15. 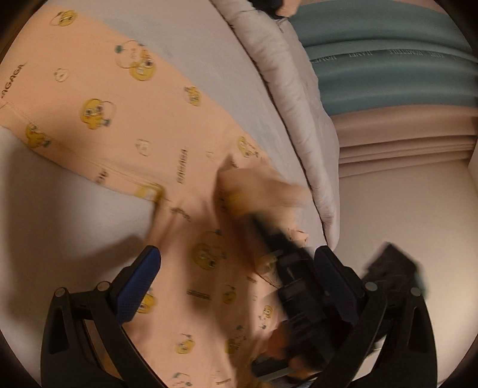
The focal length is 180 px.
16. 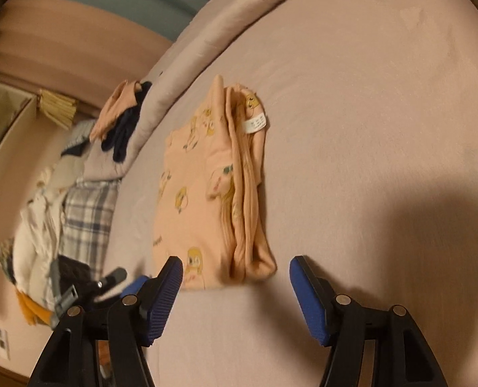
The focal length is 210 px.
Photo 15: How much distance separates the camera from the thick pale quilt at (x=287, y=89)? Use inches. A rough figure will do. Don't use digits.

Fourteen inches.

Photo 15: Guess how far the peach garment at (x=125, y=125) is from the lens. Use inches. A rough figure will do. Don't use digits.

Five inches.

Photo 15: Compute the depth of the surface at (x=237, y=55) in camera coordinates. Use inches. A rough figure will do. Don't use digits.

Eleven inches.

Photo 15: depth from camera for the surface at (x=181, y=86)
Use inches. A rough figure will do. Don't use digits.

Seven inches.

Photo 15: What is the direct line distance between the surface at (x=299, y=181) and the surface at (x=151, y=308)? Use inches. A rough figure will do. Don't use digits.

Nineteen inches.

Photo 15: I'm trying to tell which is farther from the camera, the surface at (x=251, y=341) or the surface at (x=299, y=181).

The surface at (x=299, y=181).

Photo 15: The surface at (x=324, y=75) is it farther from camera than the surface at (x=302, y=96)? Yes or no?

Yes.

